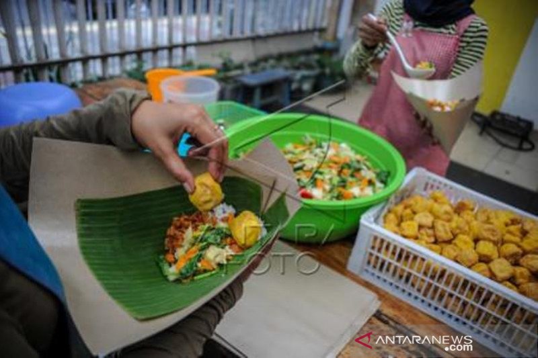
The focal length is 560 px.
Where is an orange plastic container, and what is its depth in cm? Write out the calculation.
Location: (167, 73)
Edge pixels: (147, 84), (215, 69)
Apparent size = √((215 − 147)² + (84 − 69)²) = 70 px
Physical size ≈ 18.2 cm
Distance = focal length × physical size ÷ apparent size = 560 × 18.2 ÷ 70 = 145.6 cm
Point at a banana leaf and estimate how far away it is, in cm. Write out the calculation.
Location: (142, 243)
Edge pixels: (85, 261), (287, 215)
Apparent size = √((287 − 85)² + (261 − 215)²) = 207 px
Physical size ≈ 28.0 cm
Distance = focal length × physical size ÷ apparent size = 560 × 28.0 ÷ 207 = 75.7 cm
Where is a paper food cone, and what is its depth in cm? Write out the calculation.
Location: (115, 181)
Edge pixels: (46, 251), (286, 162)
Apparent size = √((286 − 46)² + (251 − 162)²) = 256 px
Physical size ≈ 34.1 cm
Distance = focal length × physical size ÷ apparent size = 560 × 34.1 ÷ 256 = 74.6 cm
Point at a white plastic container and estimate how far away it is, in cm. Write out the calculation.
Location: (190, 89)
Edge pixels: (161, 88), (218, 91)
Apparent size = √((218 − 161)² + (91 − 88)²) = 57 px
Physical size ≈ 14.5 cm
Distance = focal length × physical size ÷ apparent size = 560 × 14.5 ÷ 57 = 142.5 cm
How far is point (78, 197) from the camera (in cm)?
75.5
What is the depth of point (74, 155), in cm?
76.1
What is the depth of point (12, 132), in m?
0.844
